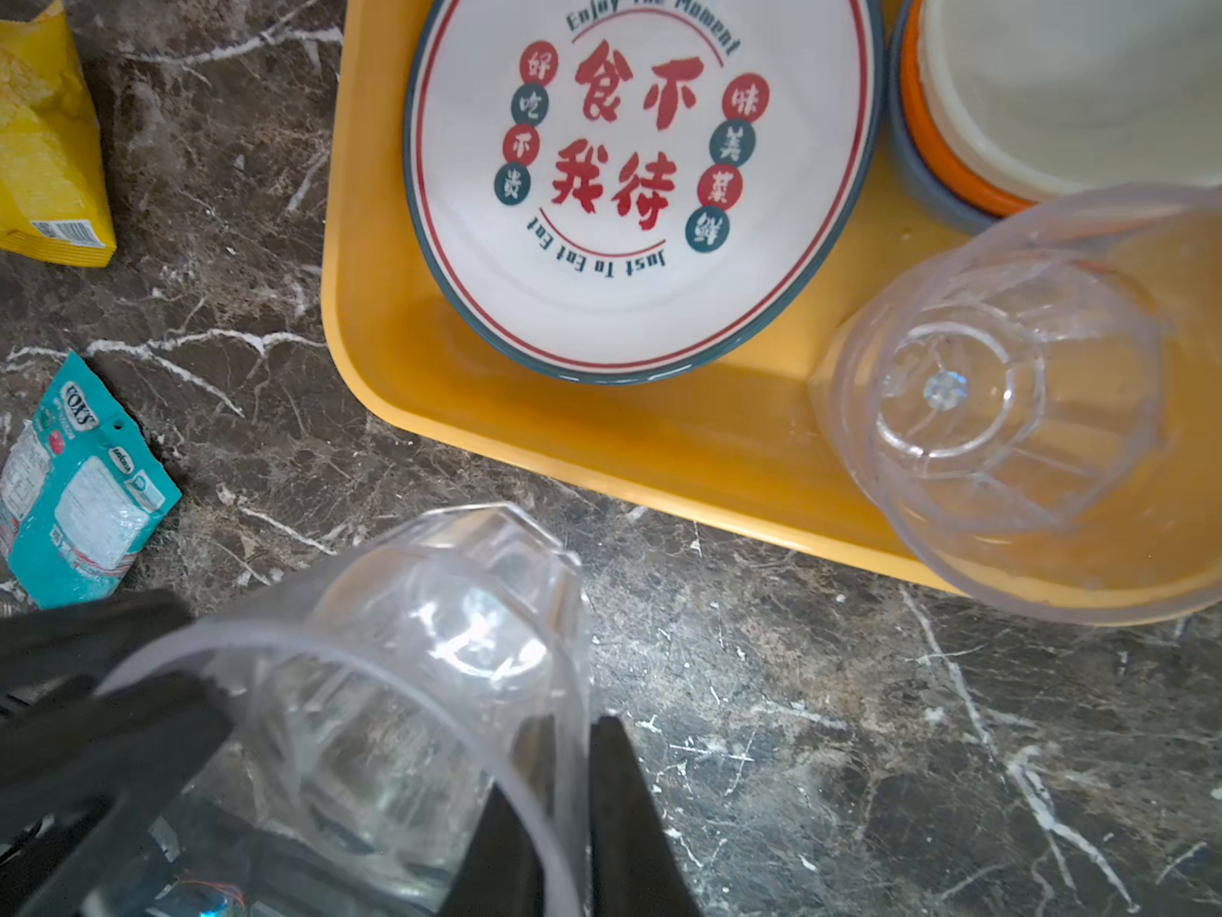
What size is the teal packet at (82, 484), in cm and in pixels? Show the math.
Physical size ≈ 14.8 cm
Edge pixels: (16, 577), (130, 417)
Size in the image = √((130 - 16)² + (577 - 417)²) = 196 px
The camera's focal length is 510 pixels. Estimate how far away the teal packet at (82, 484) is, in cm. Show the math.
Depth = focal length · physical size / size in the image = 510 · 14.8 / 196 = 38.5 cm
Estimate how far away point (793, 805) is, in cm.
27.5
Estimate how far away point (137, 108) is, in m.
0.333
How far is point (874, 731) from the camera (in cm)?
26.0
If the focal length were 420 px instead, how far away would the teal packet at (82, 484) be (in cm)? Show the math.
Depth = focal length · physical size / size in the image = 420 · 14.8 / 196 = 31.7 cm
